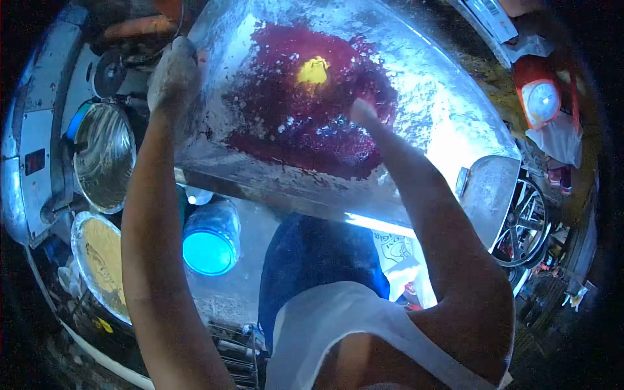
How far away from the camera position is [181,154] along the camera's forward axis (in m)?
0.341

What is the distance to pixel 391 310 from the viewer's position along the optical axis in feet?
0.696

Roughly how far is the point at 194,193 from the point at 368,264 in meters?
0.787

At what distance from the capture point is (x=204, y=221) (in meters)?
0.873

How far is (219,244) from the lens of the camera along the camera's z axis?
34.57 inches

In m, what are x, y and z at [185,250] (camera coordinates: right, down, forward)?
(-0.576, 0.252, 0.829)

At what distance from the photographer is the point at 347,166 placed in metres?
0.594

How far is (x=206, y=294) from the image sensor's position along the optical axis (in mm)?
1258

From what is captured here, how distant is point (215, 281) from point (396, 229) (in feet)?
4.329

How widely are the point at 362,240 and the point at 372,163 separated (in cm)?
24.1

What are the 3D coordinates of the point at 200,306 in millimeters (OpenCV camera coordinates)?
(-833, 873, 1281)

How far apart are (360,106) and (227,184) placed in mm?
420

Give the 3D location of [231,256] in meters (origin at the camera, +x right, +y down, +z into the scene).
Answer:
(-0.357, 0.291, 0.919)

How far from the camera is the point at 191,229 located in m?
0.832

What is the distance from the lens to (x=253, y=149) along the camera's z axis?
519 mm

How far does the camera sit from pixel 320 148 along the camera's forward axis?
0.567 meters
